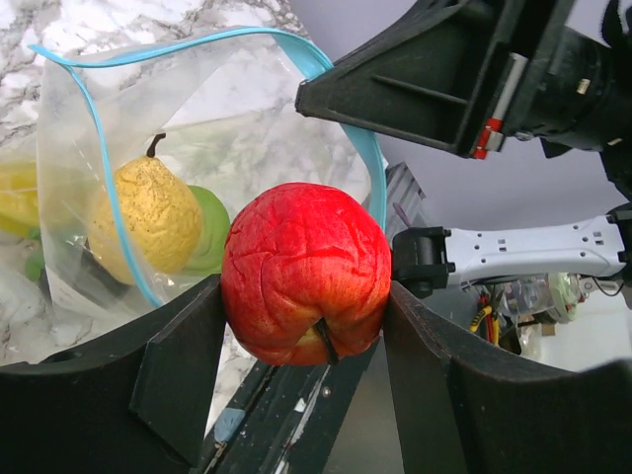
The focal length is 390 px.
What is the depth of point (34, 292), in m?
0.298
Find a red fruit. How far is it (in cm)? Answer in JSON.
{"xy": [308, 254], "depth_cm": 11.5}
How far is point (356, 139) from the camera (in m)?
0.202
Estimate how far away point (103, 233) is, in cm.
21.7
